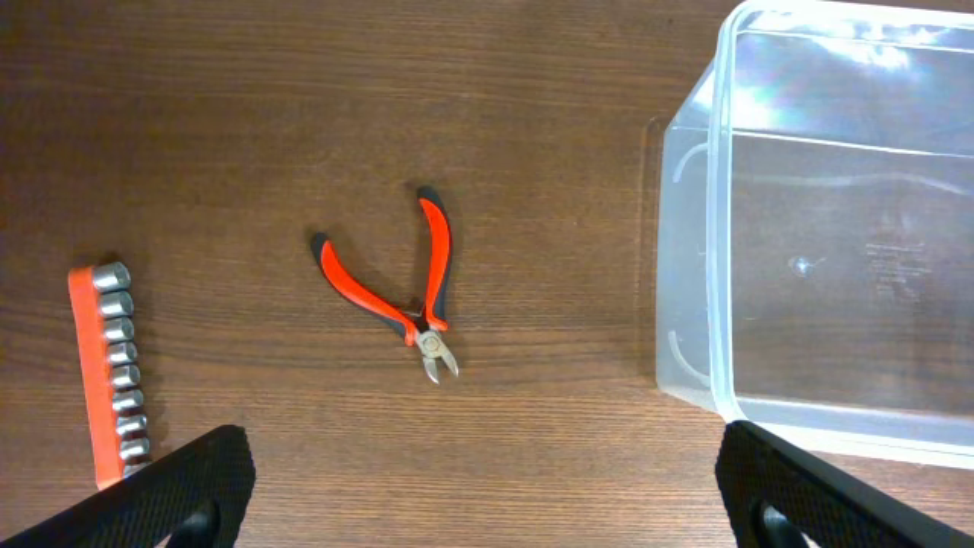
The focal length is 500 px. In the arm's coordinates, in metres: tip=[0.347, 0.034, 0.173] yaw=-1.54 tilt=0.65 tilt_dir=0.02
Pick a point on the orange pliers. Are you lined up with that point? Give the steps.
Orange pliers: at (420, 326)
Spot straight below the gripper: (482, 399)
Offset right in the picture ≈ -0.035 m
Offset up in the picture ≈ 0.039 m
Picture right, in the arm's axes = (cos(yaw), sin(yaw)) = (cos(-1.54), sin(-1.54)) = (0.031, -1.000)
Picture up, in the arm's axes = (-sin(yaw), cos(yaw)) = (1.000, 0.031)
Move = offset right · picture right + offset up · picture up = -0.035 · (0.031, -1.000) + 0.039 · (1.000, 0.031) = (0.038, 0.036) m
New position = tip + move = (0.347, 0.034) + (0.038, 0.036) = (0.385, 0.070) m
Length of the move = √(0.038² + 0.036²) = 0.052 m
Lined up (within 0.02 m)? 0.052 ≥ 0.02, so no
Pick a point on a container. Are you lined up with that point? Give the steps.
Container: at (816, 250)
Spot straight below the gripper: (482, 399)
Offset right in the picture ≈ 0.199 m
Offset up in the picture ≈ 0.089 m
Picture right, in the arm's axes = (cos(yaw), sin(yaw)) = (cos(-1.54), sin(-1.54)) = (0.031, -1.000)
Picture up, in the arm's axes = (-sin(yaw), cos(yaw)) = (1.000, 0.031)
Move = offset right · picture right + offset up · picture up = 0.199 · (0.031, -1.000) + 0.089 · (1.000, 0.031) = (0.095, -0.196) m
New position = tip + move = (0.347, 0.034) + (0.095, -0.196) = (0.442, -0.162) m
Length of the move = √(0.095² + (-0.196)²) = 0.218 m
Lined up (within 0.02 m)? 0.218 ≥ 0.02, so no
